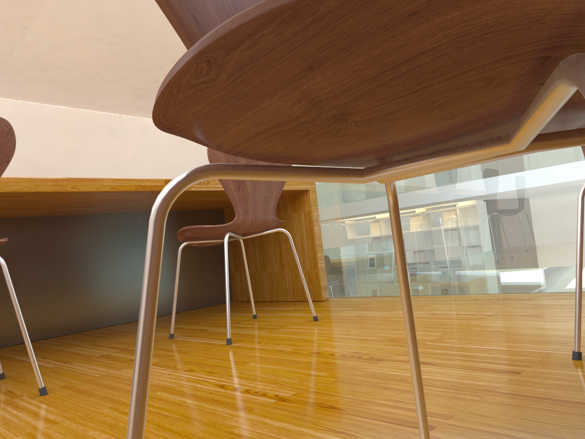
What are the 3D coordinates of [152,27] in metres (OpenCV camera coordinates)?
(-1.65, -2.25, 5.96)

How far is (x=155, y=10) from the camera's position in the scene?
559 centimetres

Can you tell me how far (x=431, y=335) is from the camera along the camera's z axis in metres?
1.41

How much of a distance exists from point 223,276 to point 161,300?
43cm

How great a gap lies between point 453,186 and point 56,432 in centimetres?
175

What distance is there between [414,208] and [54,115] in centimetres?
722

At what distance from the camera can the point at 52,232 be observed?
2.35 m

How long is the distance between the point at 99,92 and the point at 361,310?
6.82 meters

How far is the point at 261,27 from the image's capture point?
8.7 inches

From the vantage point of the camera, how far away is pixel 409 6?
0.63ft

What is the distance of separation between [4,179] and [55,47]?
5.33 m

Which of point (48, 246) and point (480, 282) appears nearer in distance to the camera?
point (480, 282)

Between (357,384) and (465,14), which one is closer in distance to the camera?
(465,14)

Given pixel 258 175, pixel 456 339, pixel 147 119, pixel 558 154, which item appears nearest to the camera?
pixel 258 175

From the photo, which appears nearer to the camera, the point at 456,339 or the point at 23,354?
the point at 456,339

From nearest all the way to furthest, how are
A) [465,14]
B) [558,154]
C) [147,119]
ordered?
[465,14], [558,154], [147,119]

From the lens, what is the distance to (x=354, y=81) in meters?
0.24

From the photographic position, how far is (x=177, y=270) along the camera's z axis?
6.24 feet

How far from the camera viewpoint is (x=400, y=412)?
2.72ft

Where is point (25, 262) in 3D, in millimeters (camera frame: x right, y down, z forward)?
(-1189, 190, 2261)

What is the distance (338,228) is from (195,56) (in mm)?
2339

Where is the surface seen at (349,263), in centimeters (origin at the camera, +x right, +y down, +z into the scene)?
(29, 22, 253)

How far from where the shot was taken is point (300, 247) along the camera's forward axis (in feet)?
8.53
